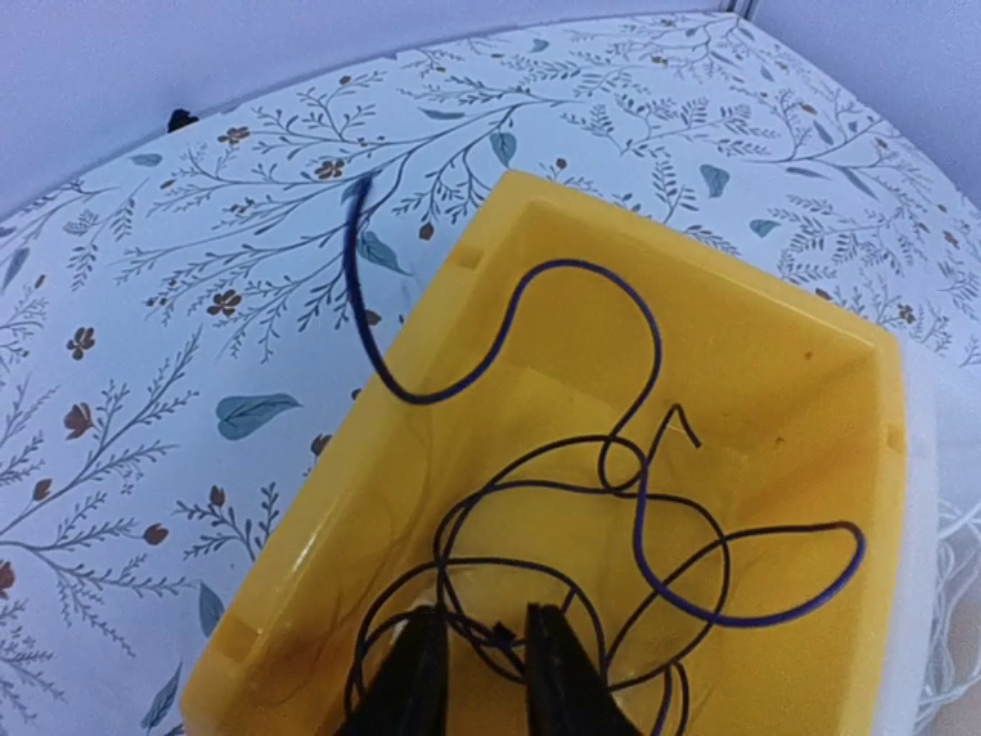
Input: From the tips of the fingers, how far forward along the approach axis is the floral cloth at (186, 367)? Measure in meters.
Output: 0.101
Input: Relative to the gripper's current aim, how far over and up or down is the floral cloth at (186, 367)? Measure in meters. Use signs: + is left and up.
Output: [+0.119, +0.006]
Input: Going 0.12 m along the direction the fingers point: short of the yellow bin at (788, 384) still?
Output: Nope.
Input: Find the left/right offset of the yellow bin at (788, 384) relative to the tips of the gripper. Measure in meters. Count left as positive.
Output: -0.087
